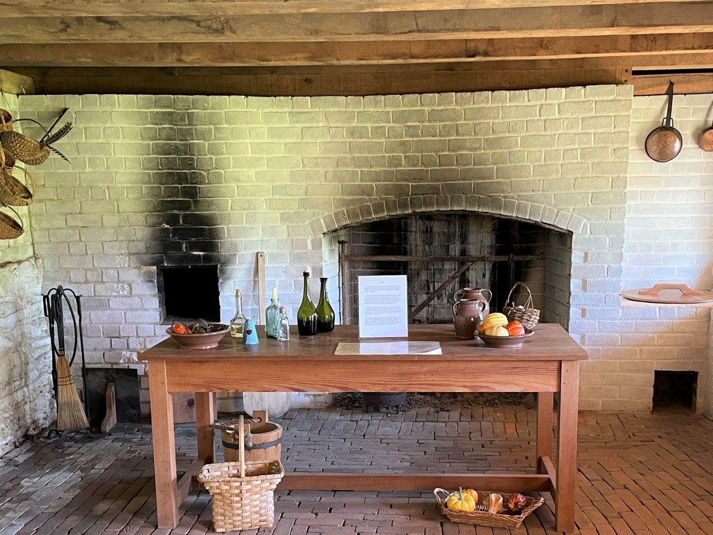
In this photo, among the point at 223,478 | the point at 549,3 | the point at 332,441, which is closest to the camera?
the point at 549,3

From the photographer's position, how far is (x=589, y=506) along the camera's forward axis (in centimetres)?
346

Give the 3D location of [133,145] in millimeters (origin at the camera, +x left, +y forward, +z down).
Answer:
(1688, 4948, -926)

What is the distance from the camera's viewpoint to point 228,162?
16.3 ft

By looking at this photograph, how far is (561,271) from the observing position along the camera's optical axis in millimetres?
5126

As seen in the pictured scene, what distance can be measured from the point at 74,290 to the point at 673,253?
16.1 ft

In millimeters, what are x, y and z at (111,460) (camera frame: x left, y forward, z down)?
(1663, 4400, 1321)

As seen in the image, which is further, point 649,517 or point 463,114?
point 463,114

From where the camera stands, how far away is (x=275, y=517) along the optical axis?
11.4ft

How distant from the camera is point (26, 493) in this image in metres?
3.94

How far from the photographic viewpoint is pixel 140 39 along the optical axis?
359 cm

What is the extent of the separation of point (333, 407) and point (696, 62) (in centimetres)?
381

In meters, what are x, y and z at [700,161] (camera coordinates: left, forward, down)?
(-2.85, 5.09, -0.87)

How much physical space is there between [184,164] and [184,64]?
0.87 m

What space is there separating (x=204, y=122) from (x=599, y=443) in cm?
376

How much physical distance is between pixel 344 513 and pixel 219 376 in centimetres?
105

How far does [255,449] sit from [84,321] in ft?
8.01

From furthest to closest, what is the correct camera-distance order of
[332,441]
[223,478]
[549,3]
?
[332,441] → [223,478] → [549,3]

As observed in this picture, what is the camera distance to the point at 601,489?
12.0 ft

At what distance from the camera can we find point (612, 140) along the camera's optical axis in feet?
15.5

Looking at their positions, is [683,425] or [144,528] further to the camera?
[683,425]

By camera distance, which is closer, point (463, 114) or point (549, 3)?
point (549, 3)

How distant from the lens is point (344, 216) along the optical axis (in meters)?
5.01
